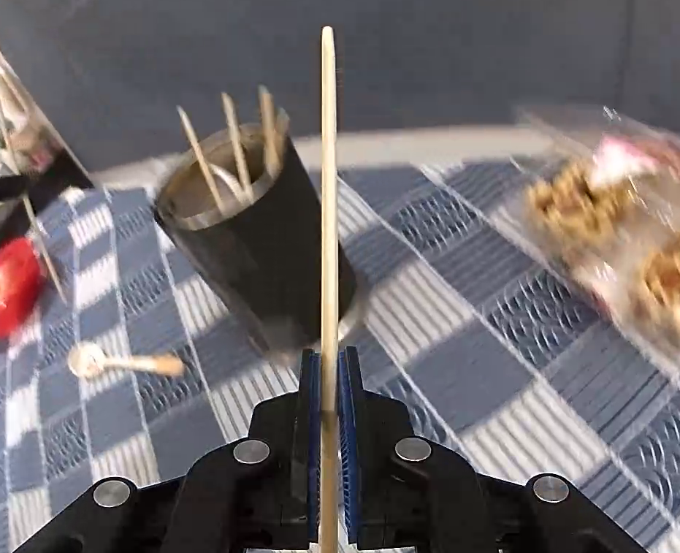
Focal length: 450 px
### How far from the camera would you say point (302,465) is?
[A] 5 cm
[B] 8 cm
[B] 8 cm

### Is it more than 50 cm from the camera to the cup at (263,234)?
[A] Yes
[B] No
[B] No

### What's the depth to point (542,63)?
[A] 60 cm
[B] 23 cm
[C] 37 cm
[C] 37 cm

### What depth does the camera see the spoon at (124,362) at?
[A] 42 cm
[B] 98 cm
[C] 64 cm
[A] 42 cm

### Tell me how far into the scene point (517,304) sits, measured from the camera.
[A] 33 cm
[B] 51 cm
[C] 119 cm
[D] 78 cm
[A] 33 cm

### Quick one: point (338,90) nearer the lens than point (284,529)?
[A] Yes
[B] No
[B] No

